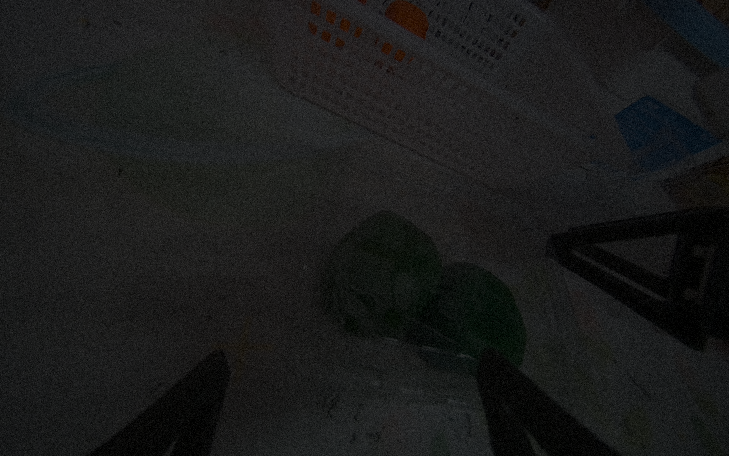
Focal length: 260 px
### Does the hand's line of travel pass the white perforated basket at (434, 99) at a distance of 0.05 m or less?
no

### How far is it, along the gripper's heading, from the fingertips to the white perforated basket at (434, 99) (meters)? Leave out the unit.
0.163

